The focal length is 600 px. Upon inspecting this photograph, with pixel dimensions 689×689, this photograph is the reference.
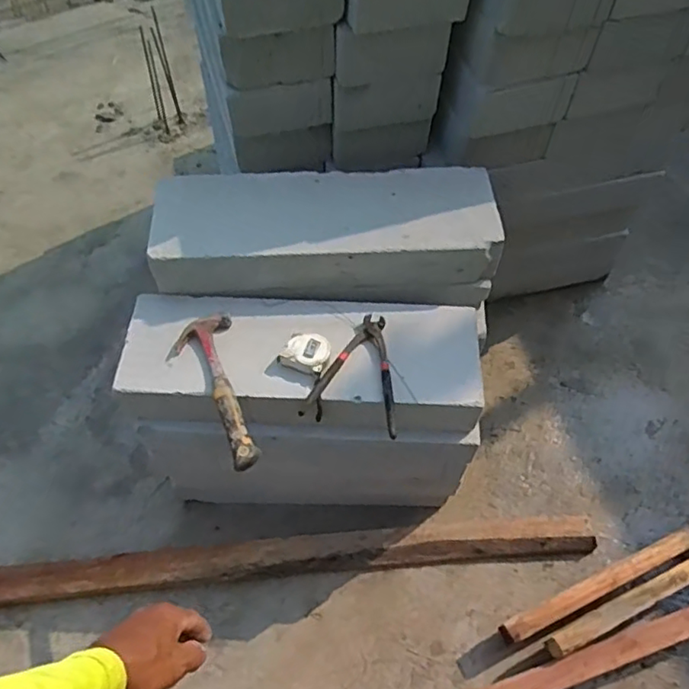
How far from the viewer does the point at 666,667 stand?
3.986 feet

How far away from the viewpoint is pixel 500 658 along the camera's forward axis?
1.208m

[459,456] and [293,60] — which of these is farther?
[459,456]

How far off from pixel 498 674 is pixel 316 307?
2.645 ft

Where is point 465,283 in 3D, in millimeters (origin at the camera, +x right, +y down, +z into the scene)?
(219, -111, 1089)

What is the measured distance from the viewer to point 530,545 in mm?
1310

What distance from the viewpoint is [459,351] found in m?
1.020

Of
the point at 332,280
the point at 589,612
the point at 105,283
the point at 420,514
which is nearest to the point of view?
the point at 332,280

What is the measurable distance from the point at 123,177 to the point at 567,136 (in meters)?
1.452

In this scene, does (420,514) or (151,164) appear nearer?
(420,514)

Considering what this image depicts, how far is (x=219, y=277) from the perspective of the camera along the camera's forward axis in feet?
3.377

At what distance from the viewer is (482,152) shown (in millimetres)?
1240

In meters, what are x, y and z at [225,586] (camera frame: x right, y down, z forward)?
(-0.254, 0.518, 1.286)

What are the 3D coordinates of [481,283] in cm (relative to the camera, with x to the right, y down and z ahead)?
(25.2, -11.1, 110.5)

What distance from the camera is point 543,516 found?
135.3 cm

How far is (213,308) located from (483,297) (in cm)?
50.0

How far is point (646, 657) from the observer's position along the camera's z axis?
119.5 cm

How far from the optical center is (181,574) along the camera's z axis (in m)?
1.274

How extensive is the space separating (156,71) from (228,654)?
1.851 metres

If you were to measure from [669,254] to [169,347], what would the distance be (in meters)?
1.621

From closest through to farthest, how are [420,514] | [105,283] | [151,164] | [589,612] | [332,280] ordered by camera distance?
[332,280], [589,612], [420,514], [105,283], [151,164]

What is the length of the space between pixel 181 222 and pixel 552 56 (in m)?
0.748
